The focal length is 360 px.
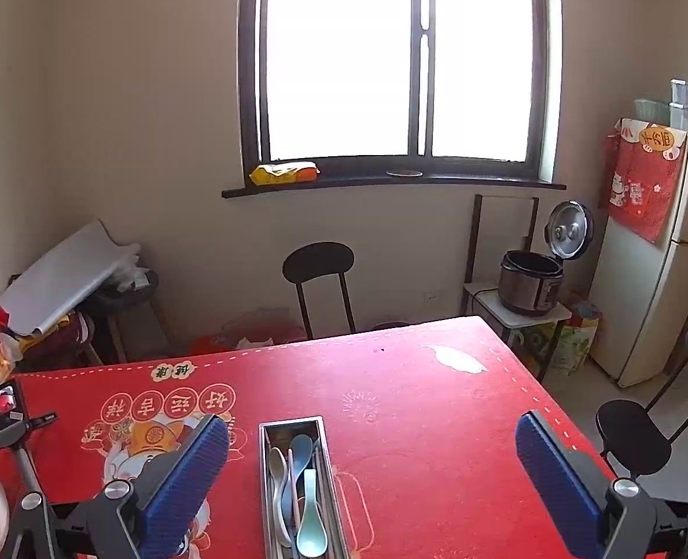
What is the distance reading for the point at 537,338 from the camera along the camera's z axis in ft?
5.21

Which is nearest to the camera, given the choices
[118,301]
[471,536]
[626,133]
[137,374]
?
[471,536]

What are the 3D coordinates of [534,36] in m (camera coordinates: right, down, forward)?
(0.909, -1.254, 1.283)

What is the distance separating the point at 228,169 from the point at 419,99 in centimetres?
83.4

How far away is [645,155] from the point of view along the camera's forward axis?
1157 mm

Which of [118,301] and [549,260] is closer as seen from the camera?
[118,301]

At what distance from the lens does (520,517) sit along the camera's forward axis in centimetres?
36.0

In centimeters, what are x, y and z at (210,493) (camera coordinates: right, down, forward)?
(-19.9, 30.2, 42.1)

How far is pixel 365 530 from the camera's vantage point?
1.223 ft

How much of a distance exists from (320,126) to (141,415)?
48.17 inches

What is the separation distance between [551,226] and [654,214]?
1.787ft

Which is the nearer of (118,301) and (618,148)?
(118,301)

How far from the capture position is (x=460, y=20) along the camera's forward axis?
1237mm

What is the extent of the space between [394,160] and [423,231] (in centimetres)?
33.1

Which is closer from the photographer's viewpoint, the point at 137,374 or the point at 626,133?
the point at 137,374

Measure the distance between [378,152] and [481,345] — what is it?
1026mm

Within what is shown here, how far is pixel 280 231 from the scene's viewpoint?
137.1cm

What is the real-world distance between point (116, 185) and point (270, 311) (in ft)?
2.77

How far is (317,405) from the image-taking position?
23.02 inches

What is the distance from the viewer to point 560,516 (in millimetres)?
66

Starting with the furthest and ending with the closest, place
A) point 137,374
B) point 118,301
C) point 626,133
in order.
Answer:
point 626,133 > point 118,301 > point 137,374

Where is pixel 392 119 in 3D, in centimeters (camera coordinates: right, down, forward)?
(19.3, -68.8, 140.8)

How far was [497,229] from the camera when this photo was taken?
1567 millimetres
